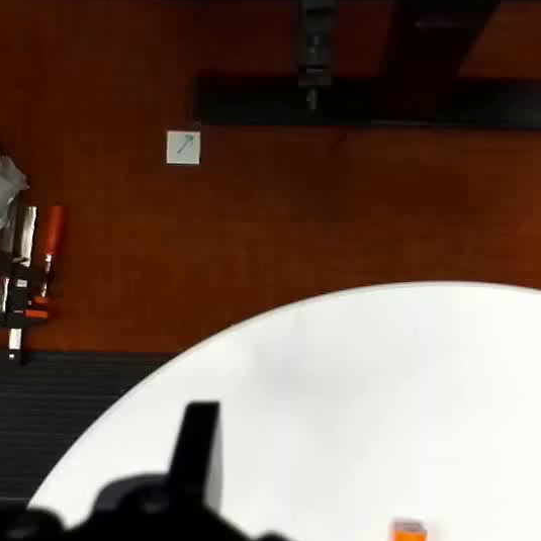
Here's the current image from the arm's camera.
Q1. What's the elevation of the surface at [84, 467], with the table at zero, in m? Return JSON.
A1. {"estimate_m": 0.000}

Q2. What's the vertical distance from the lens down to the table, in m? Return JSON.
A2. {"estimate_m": 0.446}

